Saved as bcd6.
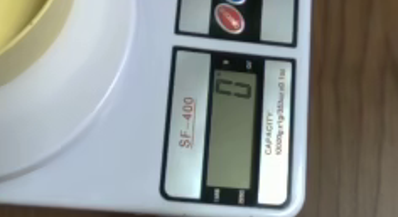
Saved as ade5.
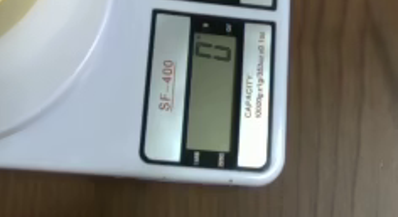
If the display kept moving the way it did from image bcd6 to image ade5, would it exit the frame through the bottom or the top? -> the top
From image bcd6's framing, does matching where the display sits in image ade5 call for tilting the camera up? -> no
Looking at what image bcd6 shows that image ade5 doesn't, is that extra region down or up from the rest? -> up
